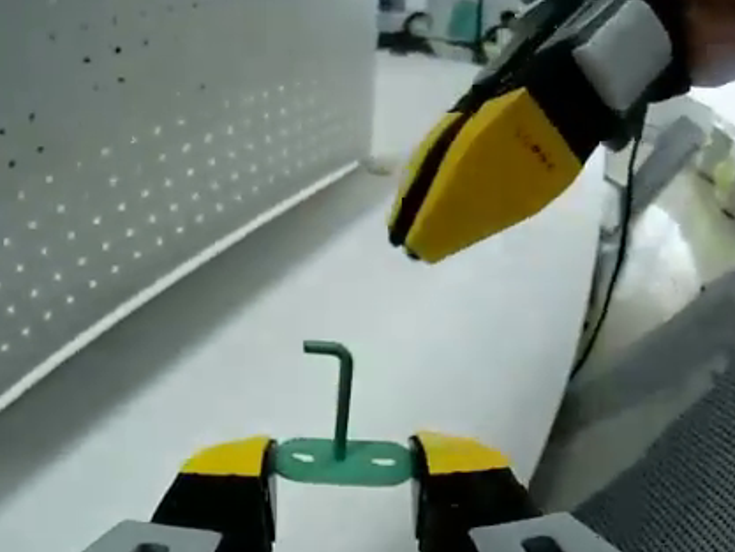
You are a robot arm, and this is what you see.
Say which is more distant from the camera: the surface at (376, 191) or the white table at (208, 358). The surface at (376, 191).
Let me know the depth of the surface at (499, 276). Approx. 0.383 metres.
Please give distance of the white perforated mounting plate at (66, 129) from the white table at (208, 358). Approx. 0.214 metres.
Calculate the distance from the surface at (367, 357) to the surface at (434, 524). Approx. 0.235 metres.
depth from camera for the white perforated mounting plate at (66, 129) Approx. 0.189 metres.
